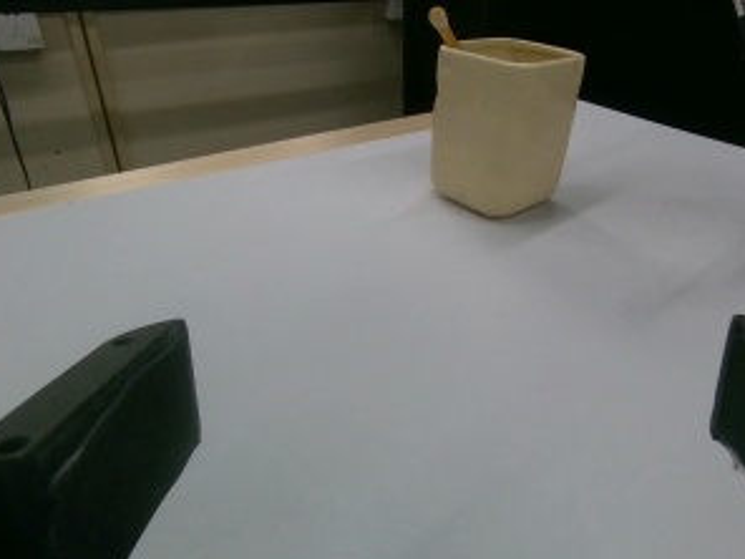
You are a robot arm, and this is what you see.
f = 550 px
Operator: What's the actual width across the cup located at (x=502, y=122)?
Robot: Somewhere near 9.9cm.
